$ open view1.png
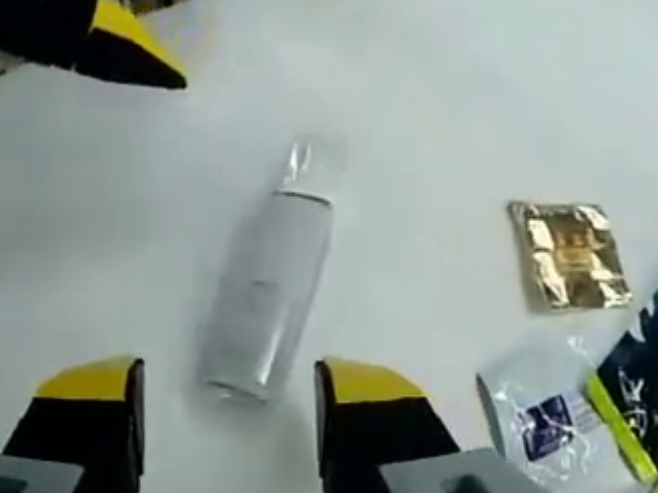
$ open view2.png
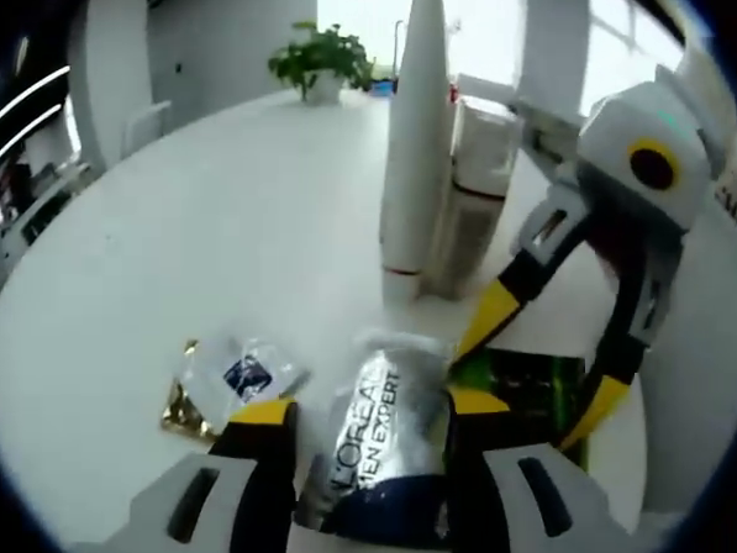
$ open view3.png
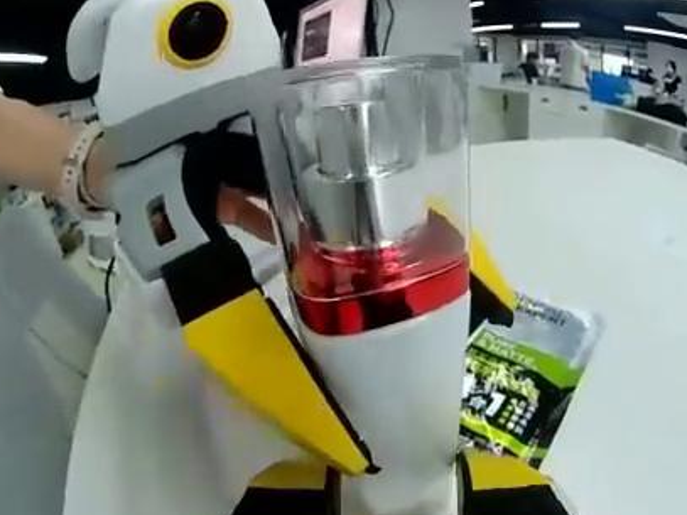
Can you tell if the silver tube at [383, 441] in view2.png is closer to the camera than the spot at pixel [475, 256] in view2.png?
Yes
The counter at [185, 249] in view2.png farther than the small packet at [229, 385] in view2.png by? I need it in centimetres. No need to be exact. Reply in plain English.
Subtracting the depth of the small packet at [229, 385] in view2.png from that of the counter at [185, 249] in view2.png gives 8 cm.
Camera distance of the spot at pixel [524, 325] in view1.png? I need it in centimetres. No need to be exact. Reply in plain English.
The camera is separated from the spot at pixel [524, 325] in view1.png by 17 cm.
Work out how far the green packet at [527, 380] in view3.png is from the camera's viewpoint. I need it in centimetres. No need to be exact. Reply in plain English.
Along the camera's viewing axis, the green packet at [527, 380] in view3.png is 18 cm out.
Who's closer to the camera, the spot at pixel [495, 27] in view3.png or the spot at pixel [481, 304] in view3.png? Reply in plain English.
Out of the spot at pixel [495, 27] in view3.png and the spot at pixel [481, 304] in view3.png, closest to the camera is the spot at pixel [481, 304] in view3.png.
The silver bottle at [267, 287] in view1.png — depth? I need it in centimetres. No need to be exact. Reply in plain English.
The silver bottle at [267, 287] in view1.png has a depth from the camera of 15 cm.
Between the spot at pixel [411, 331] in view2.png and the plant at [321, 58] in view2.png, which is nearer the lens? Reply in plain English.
In the depth comparison of the plant at [321, 58] in view2.png and the spot at pixel [411, 331] in view2.png, the closer one is the spot at pixel [411, 331] in view2.png.
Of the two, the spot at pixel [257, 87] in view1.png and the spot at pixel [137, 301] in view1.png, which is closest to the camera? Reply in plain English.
The spot at pixel [257, 87] in view1.png and the spot at pixel [137, 301] in view1.png differ in depth, and the closer of them is the spot at pixel [137, 301] in view1.png.
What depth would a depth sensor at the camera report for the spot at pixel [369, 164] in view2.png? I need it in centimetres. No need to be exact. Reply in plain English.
Relative to the camera, the spot at pixel [369, 164] in view2.png sits at a depth of 34 cm.
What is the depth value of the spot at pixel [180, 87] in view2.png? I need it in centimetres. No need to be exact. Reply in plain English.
The distance from the camera to the spot at pixel [180, 87] in view2.png comes out to 179 cm.
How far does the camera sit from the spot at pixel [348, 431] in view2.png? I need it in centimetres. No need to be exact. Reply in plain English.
The spot at pixel [348, 431] in view2.png is at a depth of 11 cm.
